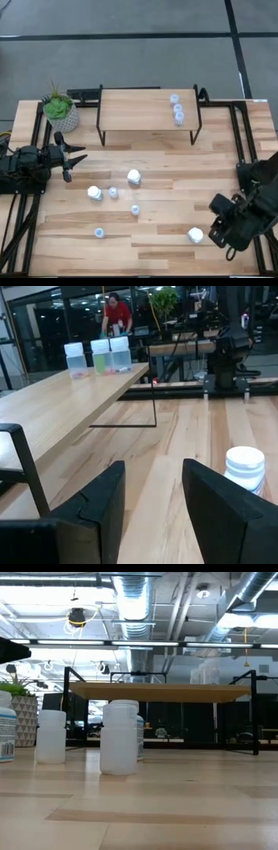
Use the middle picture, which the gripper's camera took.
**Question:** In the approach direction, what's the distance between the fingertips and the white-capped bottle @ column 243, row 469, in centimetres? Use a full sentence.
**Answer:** The gripper's remaining advance to be level with the white-capped bottle @ column 243, row 469 is 14 centimetres.

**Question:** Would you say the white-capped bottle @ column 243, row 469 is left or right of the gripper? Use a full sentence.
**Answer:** Relative to my fingers, the white-capped bottle @ column 243, row 469 is on my right.

